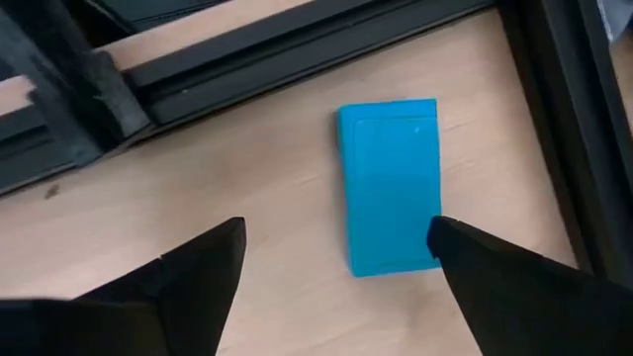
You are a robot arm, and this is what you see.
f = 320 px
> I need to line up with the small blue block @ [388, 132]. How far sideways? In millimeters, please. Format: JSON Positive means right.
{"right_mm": 16}
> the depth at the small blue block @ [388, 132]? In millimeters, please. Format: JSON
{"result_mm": 115}
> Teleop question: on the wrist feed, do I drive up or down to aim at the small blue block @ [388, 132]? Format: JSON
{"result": "up"}
